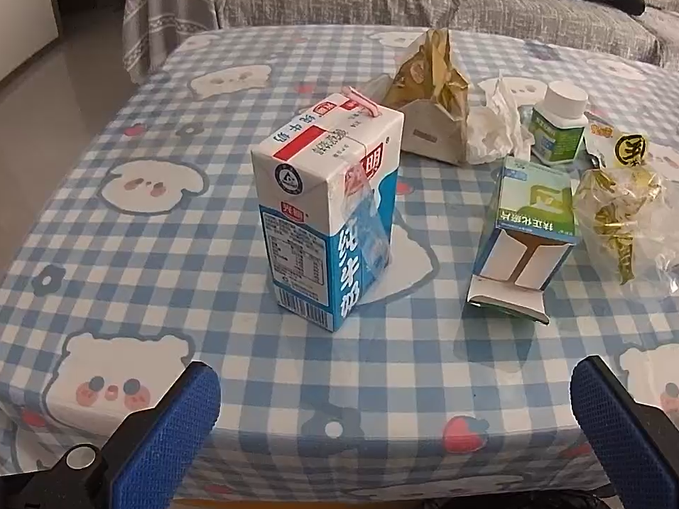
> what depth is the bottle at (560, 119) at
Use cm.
~34.2 centimetres.
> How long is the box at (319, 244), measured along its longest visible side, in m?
~0.120 metres.
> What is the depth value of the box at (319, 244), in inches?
~7.6 inches.
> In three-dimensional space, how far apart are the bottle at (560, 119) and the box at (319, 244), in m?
~0.254 metres.
